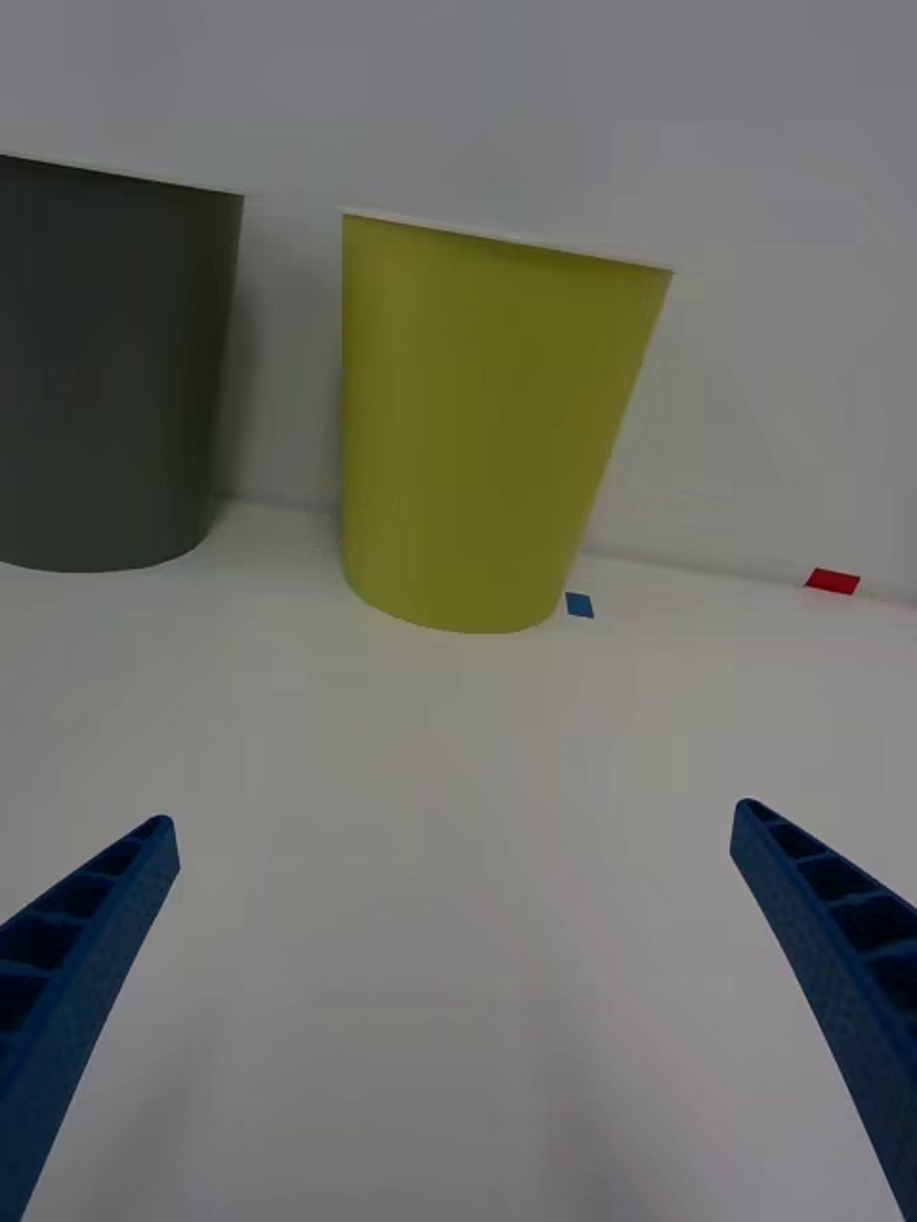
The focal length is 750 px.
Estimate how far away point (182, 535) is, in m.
0.514
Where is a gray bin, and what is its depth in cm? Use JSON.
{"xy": [113, 325], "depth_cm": 40.4}
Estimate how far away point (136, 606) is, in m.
0.447
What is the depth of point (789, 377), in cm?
57.5
